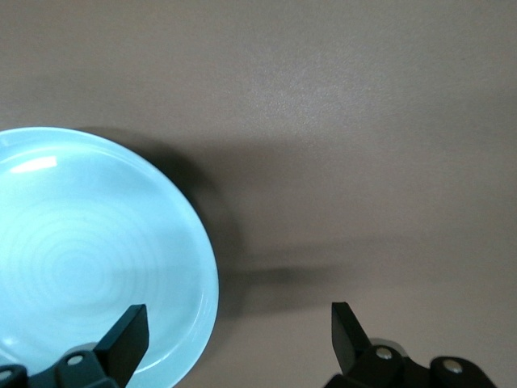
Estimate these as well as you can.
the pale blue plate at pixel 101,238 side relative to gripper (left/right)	left
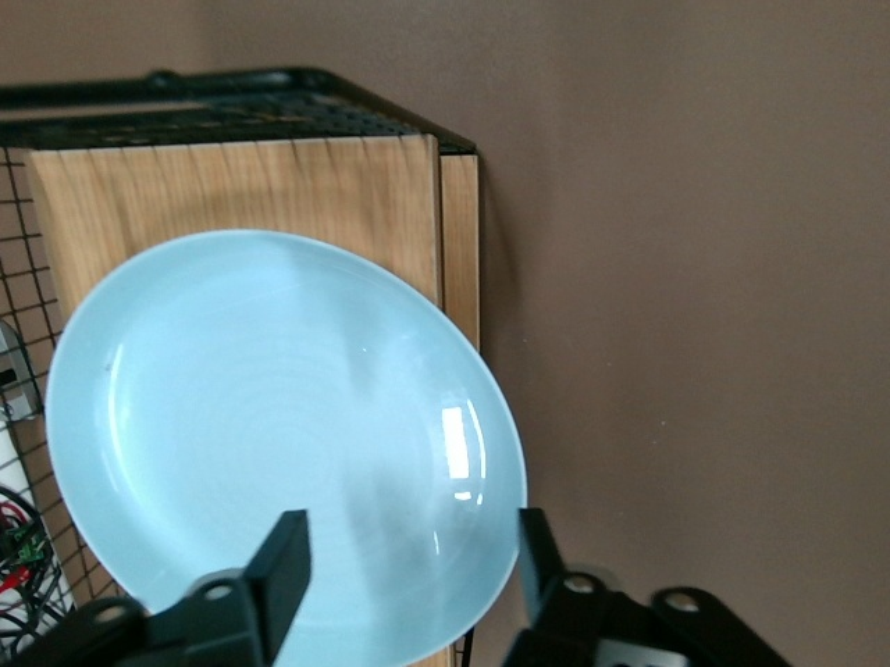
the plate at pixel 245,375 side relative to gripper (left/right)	left
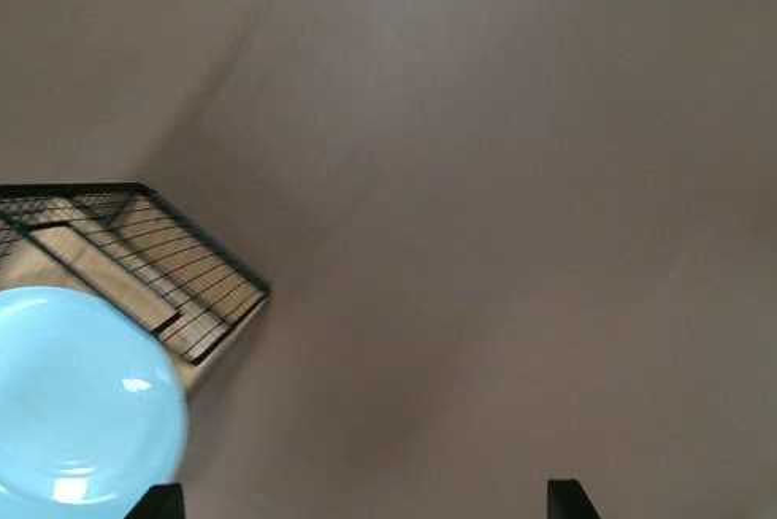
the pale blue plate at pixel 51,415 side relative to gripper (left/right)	left
